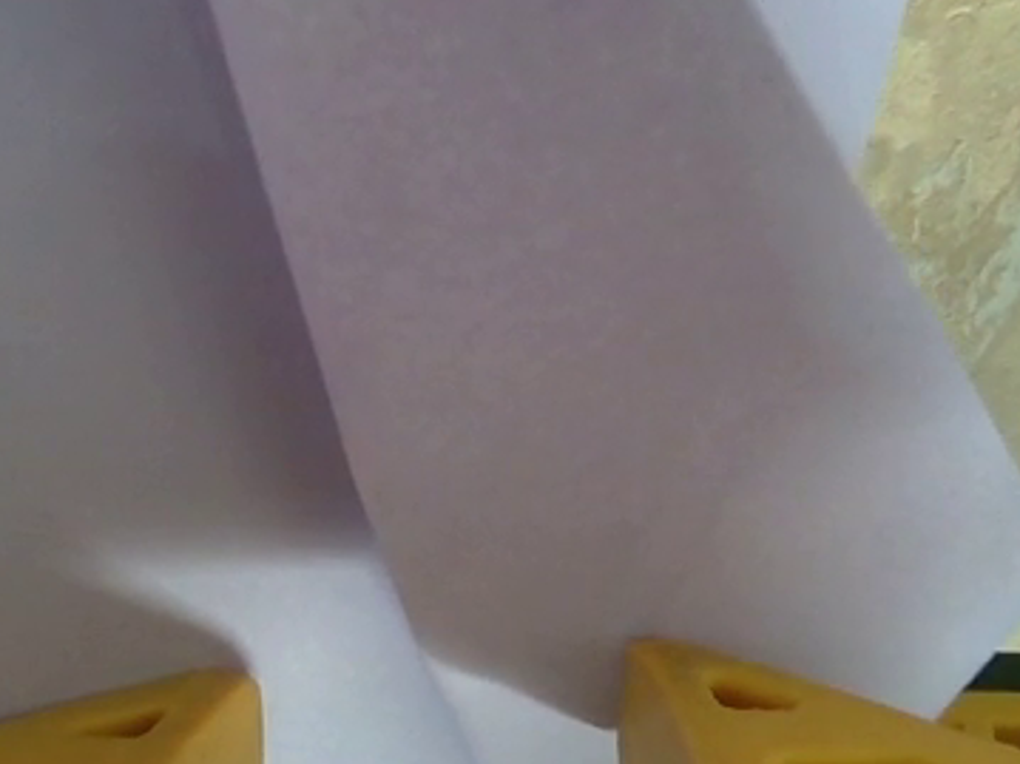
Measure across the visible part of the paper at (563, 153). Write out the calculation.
True size ≈ 4.1 cm
Opposite edges: (299, 285), (774, 48)
Size in pixels = √((774 − 299)² + (285 − 48)²) = 531 px
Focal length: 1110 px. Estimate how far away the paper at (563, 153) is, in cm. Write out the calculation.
Depth = focal length × true size ÷ size in pixels = 1110 × 4.1 ÷ 531 = 8.6 cm
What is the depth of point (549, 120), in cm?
7.8
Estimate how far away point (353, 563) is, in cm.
9.2
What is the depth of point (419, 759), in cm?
11.0
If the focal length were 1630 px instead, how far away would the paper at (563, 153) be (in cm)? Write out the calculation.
Depth = focal length × true size ÷ size in pixels = 1630 × 4.1 ÷ 531 = 12.6 cm
